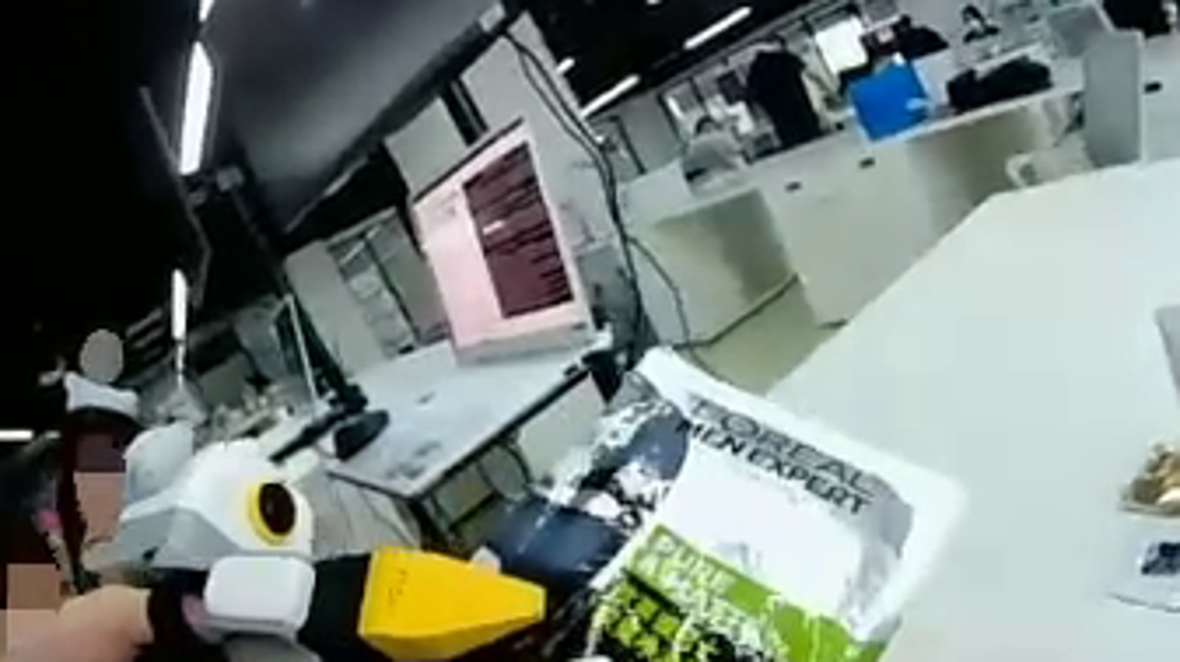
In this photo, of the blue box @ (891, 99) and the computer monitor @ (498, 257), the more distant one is the blue box.
